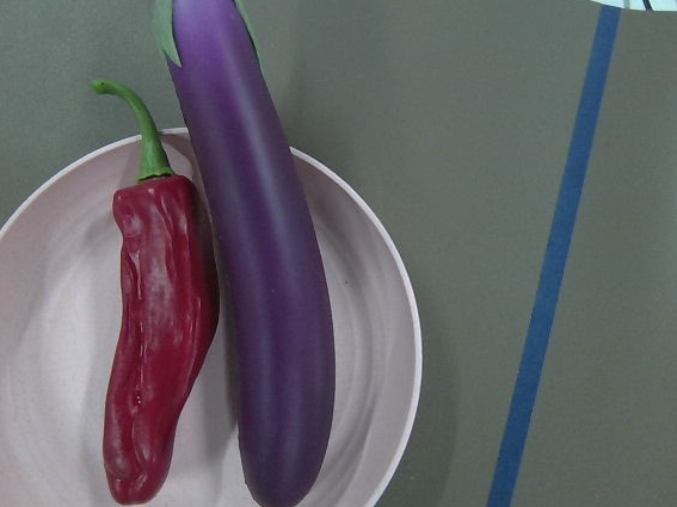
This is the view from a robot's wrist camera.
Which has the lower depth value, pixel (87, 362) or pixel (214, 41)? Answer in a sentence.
Pixel (214, 41) is the nearer one.

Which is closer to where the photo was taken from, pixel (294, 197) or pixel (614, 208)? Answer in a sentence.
Pixel (294, 197) is in front.

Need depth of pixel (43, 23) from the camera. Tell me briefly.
11.5 inches or so.

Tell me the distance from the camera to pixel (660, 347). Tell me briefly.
10.3 inches.

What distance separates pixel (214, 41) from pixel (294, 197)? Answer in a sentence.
It comes to 2.4 inches.

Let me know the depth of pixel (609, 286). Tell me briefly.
Close to 10.5 inches.

